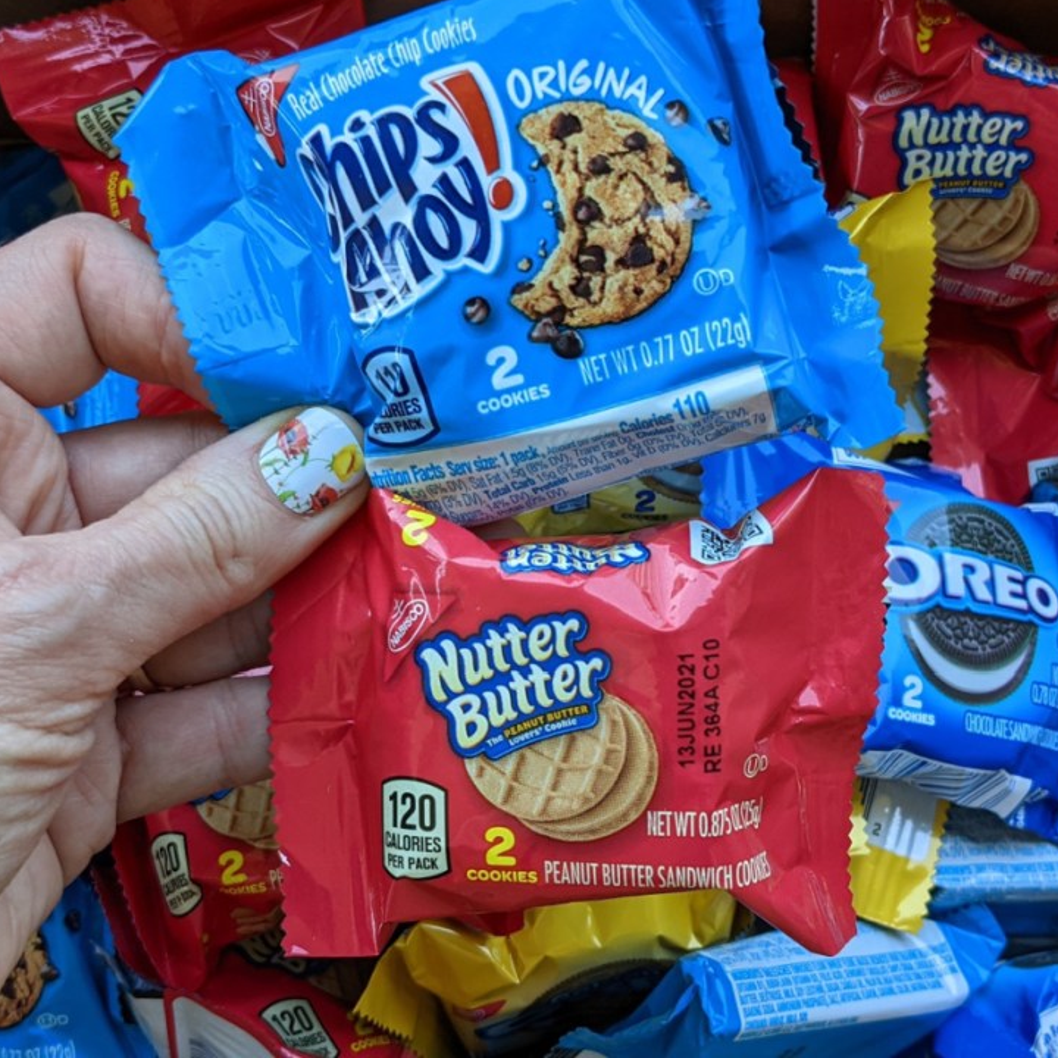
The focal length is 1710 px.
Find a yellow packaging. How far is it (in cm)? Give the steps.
Position in the image: (900, 290)
Endpoints: (894, 193), (911, 440)
Apparent size = sqrt((911 - 894)^2 + (440 - 193)^2) = 248 px
Physical size: about 5.1 cm
Distance from the camera = focal length * physical size / apparent size = 1710 * 5.1 / 248 = 35.2 cm
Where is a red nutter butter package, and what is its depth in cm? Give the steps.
Position in the image: (575, 714)
Endpoints: (276, 763), (876, 664)
Apparent size = sqrt((876 - 276)^2 + (763 - 664)^2) = 608 px
Physical size: about 10.0 cm
Distance from the camera = focal length * physical size / apparent size = 1710 * 10.0 / 608 = 28.1 cm
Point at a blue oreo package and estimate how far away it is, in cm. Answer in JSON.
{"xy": [979, 637], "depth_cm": 34.3}
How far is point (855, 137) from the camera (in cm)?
35.8
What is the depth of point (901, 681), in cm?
33.7
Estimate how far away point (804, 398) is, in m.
0.270
